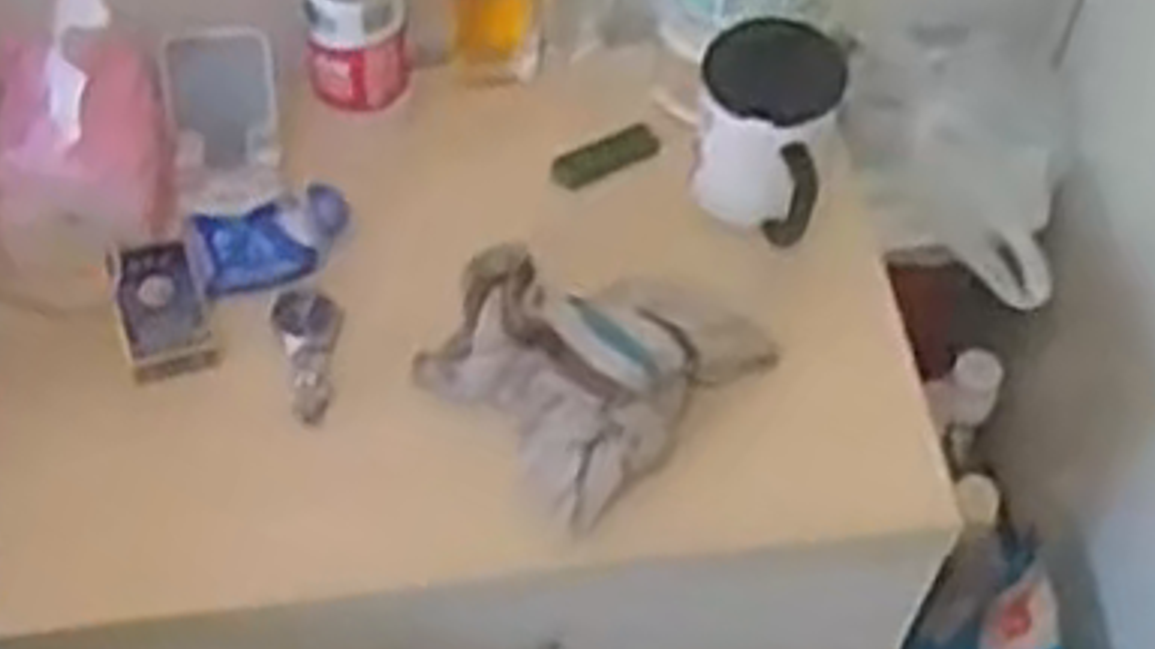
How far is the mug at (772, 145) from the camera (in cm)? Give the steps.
Edge pixels: (789, 17), (731, 226)
True size ~ 13.2 cm
Size in the image = sqrt((789 - 731)**2 + (226 - 17)**2) = 217 px
Focal length ~ 1860 px
Distance from the camera = focal length * true size / size in the image = 1860 * 13.2 / 217 = 113.1 cm
